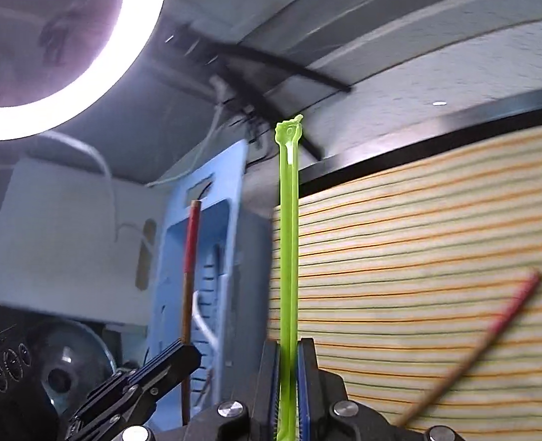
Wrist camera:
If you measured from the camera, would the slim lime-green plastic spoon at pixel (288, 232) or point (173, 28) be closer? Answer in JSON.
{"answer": "slim lime-green plastic spoon at pixel (288, 232)"}

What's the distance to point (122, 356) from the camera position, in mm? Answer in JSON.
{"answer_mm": 677}

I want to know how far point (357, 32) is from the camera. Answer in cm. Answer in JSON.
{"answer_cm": 28}

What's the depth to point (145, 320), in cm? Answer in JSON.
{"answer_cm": 54}

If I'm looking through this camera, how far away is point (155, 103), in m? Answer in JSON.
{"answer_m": 0.41}

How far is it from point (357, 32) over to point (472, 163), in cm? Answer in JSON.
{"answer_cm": 20}

